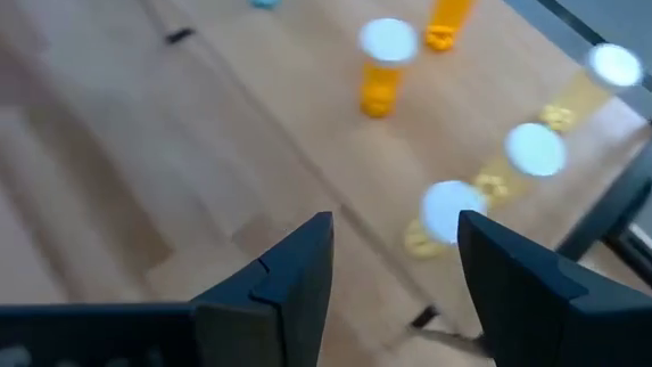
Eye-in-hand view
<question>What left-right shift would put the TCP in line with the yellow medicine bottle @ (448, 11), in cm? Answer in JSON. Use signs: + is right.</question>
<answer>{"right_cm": 3.9}</answer>
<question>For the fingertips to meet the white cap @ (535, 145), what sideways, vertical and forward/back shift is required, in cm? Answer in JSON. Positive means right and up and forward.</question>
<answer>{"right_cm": 6.6, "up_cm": 0.4, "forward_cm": 6.3}</answer>
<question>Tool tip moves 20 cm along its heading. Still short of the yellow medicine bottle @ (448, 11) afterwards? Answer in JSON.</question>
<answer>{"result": false}</answer>
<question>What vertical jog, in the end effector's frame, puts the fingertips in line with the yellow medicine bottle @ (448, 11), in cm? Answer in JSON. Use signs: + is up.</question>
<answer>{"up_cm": 6.3}</answer>
